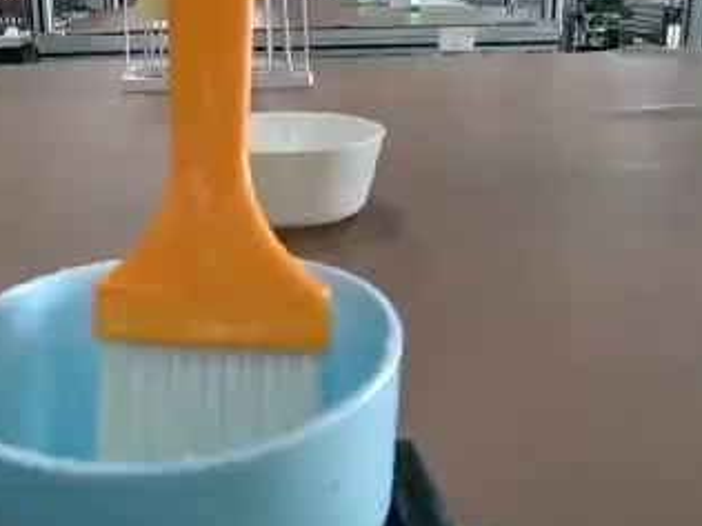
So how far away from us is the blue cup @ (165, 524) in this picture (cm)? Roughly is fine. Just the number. 10
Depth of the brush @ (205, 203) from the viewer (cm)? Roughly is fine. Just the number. 13
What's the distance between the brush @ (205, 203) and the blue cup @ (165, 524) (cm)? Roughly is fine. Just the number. 5
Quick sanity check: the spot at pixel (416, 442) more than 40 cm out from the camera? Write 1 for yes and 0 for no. 0
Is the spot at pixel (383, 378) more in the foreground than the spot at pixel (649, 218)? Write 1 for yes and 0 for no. 1
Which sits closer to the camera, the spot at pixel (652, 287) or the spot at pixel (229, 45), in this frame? spot at pixel (229, 45)
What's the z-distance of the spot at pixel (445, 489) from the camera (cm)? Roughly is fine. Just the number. 25
